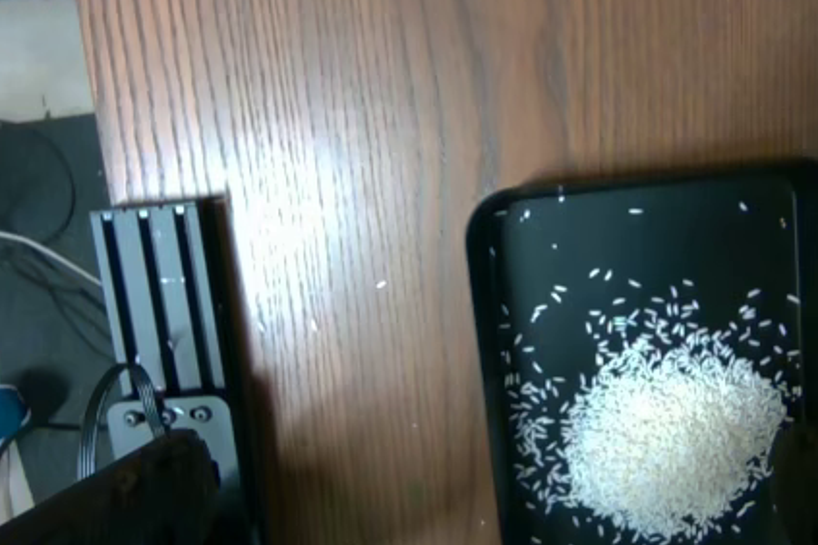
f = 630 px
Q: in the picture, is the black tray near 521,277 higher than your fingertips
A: yes
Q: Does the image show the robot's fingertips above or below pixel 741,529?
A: above
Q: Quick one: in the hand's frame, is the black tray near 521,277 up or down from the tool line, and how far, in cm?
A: 10 cm down
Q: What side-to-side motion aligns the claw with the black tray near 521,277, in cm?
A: 2 cm right
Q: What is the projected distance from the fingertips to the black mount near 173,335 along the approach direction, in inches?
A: 8 in
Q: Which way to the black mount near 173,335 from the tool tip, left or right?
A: left
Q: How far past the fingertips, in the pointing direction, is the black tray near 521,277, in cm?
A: 23 cm
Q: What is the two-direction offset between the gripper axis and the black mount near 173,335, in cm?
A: 17 cm left and 13 cm down
